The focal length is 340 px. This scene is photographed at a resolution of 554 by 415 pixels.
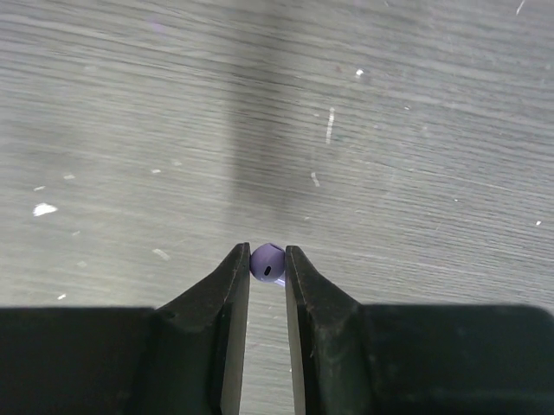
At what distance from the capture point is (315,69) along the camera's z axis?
0.142m

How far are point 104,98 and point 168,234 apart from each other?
2.92 inches

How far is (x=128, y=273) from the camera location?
20.0 cm

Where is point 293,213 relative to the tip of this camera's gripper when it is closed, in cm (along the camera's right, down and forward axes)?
(1.3, -1.6, 2.8)

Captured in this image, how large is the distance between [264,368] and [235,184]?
0.144m

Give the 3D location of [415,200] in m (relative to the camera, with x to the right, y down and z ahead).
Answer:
(0.073, -0.006, 0.171)

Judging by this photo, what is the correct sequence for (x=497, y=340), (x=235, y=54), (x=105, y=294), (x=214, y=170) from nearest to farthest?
(x=497, y=340) → (x=235, y=54) → (x=214, y=170) → (x=105, y=294)

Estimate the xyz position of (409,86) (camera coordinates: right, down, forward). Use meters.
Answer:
(0.059, -0.054, 0.145)

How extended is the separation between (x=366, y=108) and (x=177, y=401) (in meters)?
0.138

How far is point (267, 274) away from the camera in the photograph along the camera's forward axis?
0.496 feet

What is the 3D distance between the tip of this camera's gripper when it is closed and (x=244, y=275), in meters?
0.035

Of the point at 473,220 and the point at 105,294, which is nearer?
the point at 473,220

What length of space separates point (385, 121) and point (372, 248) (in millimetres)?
70

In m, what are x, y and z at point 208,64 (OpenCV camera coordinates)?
(-0.027, -0.062, 0.142)

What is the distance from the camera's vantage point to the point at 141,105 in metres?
0.151

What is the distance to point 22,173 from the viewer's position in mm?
169

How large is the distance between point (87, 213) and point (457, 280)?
0.211 metres

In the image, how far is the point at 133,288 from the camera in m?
0.205

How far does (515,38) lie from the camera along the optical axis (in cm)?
13.5

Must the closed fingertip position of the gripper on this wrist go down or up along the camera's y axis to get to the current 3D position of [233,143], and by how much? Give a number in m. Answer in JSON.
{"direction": "up", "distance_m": 0.050}

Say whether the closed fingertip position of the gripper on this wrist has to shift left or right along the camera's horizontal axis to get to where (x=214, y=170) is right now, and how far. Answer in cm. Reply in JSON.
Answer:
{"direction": "left", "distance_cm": 2.6}

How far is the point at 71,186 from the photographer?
17.2 cm

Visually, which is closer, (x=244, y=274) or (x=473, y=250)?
(x=244, y=274)

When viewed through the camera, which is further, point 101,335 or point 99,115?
point 99,115

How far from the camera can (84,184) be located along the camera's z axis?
17.2cm

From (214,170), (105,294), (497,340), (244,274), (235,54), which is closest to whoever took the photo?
(497,340)

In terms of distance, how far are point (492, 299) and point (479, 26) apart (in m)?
0.153
